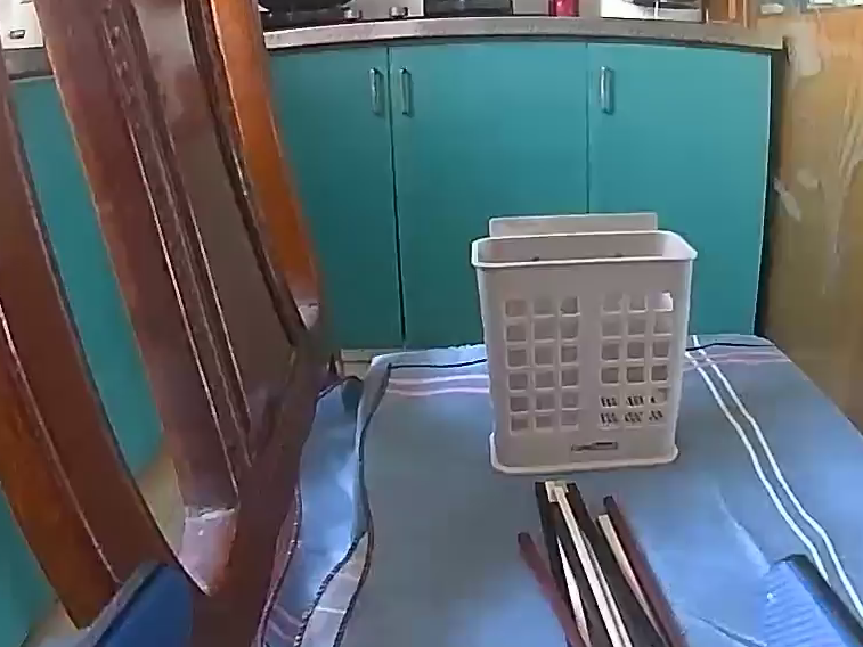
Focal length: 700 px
> Can you tell whether the white slotted basket near [580, 346] is broader than 0.3 meters?
no
> Estimate the distance from the camera to the blue striped towel near [436, 637]. [m]
0.348 meters, roughly.
> Tell me which of the wooden chair near [127, 185] and the white slotted basket near [580, 346] sits nearer to the lens.
The wooden chair is closer.
